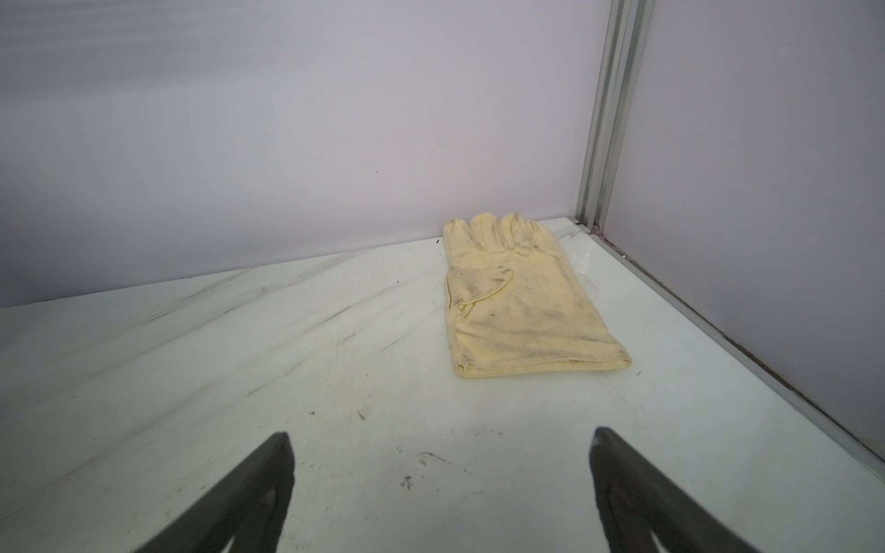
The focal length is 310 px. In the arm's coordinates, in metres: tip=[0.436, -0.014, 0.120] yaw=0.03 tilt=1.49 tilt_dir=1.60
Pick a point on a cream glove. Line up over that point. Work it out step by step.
Cream glove: pixel (523, 321)
Spot straight below the gripper: below the picture
Gap right in the picture: about 0.069 m
Gap up in the picture: about 0.157 m
Picture right, in the arm's axes = (cos(yaw), sin(yaw)) = (cos(0.03), sin(0.03)) = (1.000, 0.030)
Picture up, in the arm's axes = (-sin(yaw), cos(yaw)) = (-0.030, 1.000)
Move = gap right * picture right + gap up * picture up = 0.069 * (1.000, 0.030) + 0.157 * (-0.030, 1.000) = (0.064, 0.159) m
Goal = tip + move = (0.436, -0.014) + (0.064, 0.159) = (0.500, 0.145) m
Length of the move = sqrt(0.064^2 + 0.159^2) = 0.171 m
Lined up before moving (within 0.02 m)? 0.171 >= 0.02, so no
